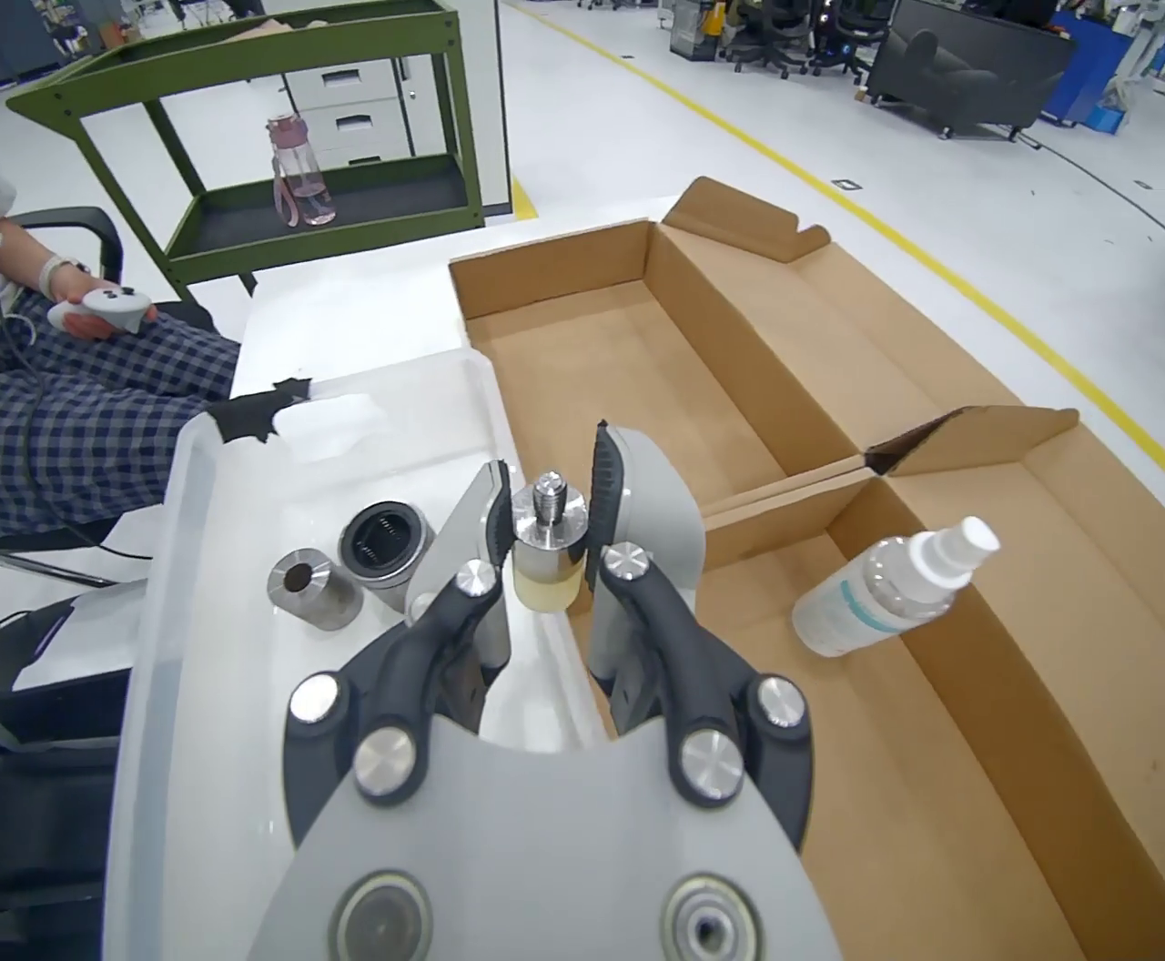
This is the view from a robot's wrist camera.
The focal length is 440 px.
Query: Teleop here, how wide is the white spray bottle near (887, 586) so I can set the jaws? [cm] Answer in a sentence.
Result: The real-world width of the white spray bottle near (887, 586) is close to 4.1 centimeters.
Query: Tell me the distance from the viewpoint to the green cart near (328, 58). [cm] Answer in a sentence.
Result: From where the picture was taken, the green cart near (328, 58) is about 65.2 centimeters away.
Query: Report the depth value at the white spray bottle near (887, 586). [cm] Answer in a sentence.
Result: The depth of the white spray bottle near (887, 586) is 18.6 centimeters.
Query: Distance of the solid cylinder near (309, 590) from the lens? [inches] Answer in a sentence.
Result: The camera sees the solid cylinder near (309, 590) at a depth of 9.9 inches.
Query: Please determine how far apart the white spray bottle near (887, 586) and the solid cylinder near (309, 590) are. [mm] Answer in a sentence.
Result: Between the white spray bottle near (887, 586) and the solid cylinder near (309, 590), the distance is 301 millimeters.
